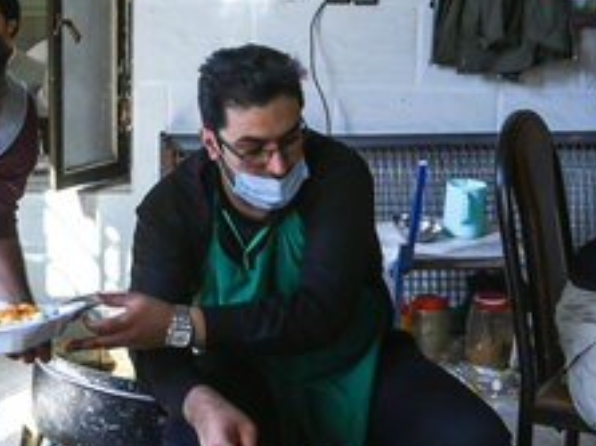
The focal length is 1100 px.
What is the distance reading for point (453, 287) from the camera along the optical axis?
173 inches

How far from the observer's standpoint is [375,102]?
14.4 feet

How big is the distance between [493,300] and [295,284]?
6.73 feet

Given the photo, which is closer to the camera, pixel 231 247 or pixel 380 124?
pixel 231 247

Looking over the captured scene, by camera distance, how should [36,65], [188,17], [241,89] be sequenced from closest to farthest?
1. [241,89]
2. [188,17]
3. [36,65]

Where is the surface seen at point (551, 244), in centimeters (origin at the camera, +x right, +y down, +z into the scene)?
(54, 4, 250)

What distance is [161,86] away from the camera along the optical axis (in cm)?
427

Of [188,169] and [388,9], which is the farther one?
[388,9]

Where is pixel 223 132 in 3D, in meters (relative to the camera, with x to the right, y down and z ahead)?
(-0.13, -0.16, 1.89)

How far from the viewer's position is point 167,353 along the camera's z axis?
189cm

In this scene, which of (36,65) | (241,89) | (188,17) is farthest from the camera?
(36,65)

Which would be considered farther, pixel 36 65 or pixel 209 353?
pixel 36 65

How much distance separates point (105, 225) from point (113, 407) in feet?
8.08

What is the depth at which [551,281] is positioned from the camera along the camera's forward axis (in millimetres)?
2430

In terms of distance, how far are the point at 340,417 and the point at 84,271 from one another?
2.46 metres

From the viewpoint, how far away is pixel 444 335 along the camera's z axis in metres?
4.11

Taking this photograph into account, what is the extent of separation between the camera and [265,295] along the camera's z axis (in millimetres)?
2037

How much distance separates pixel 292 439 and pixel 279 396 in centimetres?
8

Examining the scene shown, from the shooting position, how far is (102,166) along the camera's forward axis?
14.1 ft

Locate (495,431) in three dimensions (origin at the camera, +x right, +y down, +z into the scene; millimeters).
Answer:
(332, 357, 1982)

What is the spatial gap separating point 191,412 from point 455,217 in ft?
6.91

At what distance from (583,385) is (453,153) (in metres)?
2.13

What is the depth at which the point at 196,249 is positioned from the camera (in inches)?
78.6
